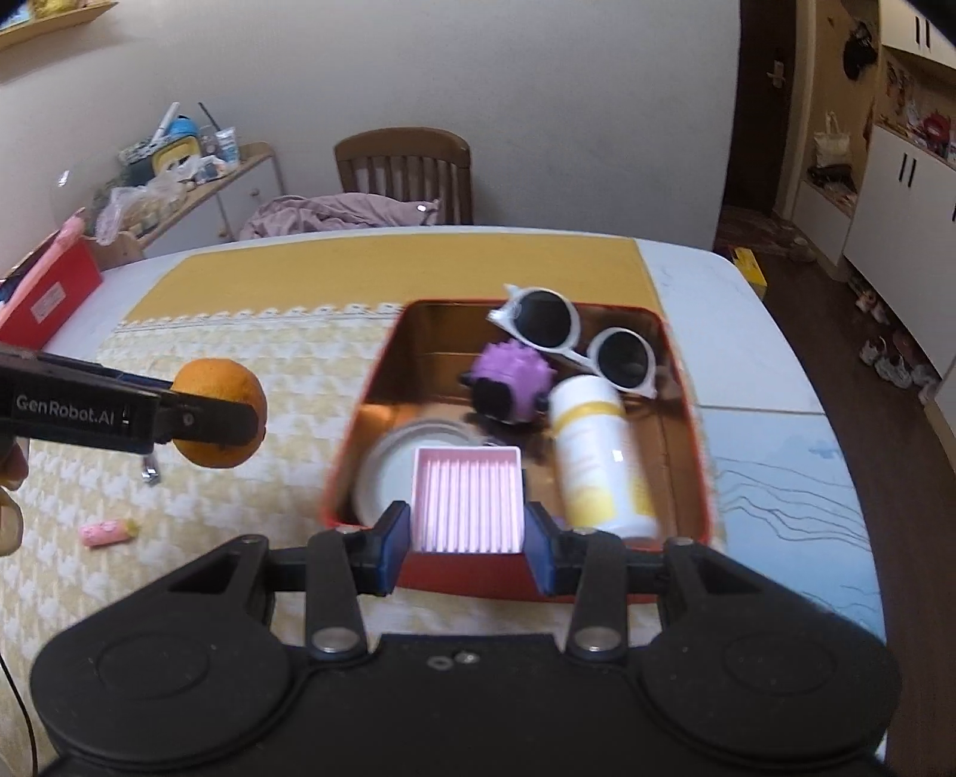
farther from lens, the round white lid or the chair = chair
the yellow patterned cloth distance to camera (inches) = 16.3
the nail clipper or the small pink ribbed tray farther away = nail clipper
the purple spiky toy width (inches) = 2.0
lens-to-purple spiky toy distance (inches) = 10.5
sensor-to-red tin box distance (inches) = 9.5
